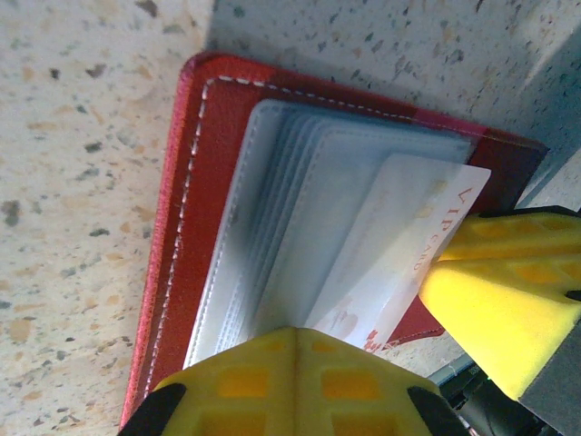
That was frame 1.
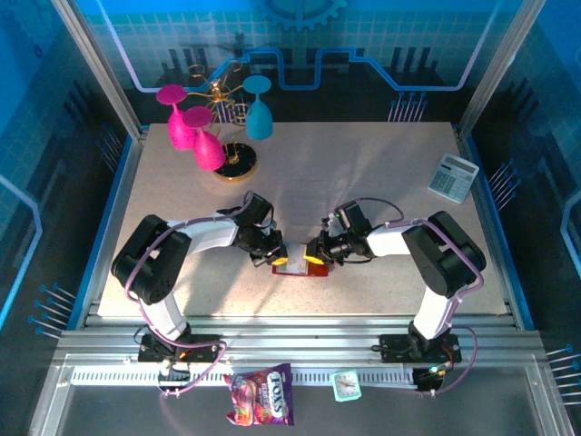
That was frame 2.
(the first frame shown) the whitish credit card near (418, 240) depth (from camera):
4 inches
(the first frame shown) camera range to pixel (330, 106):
3 inches
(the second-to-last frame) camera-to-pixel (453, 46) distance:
3 inches
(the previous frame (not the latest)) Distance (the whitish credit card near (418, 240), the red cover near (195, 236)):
3 inches
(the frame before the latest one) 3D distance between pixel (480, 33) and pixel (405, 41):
1 inch
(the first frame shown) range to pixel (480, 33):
3 inches
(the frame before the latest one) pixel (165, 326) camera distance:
3 inches
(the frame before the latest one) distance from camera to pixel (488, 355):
4 inches
